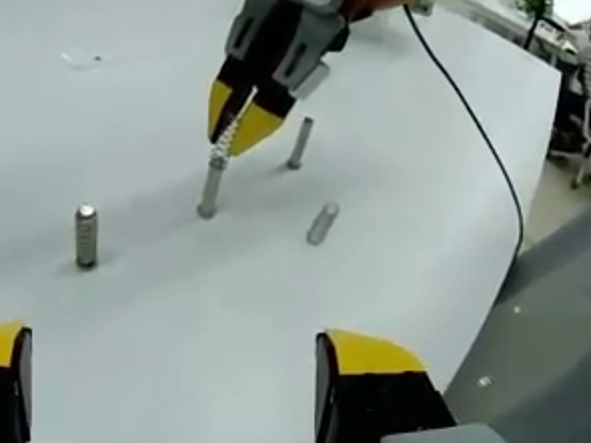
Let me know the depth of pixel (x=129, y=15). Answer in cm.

69.3 centimeters

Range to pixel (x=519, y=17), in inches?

132.6 inches

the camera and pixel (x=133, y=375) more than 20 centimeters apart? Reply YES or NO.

YES

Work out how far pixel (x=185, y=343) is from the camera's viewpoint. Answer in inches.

10.8 inches

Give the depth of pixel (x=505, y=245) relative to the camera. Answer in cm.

47.2 centimeters

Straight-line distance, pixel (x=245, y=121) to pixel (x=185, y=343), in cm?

16.4 centimeters

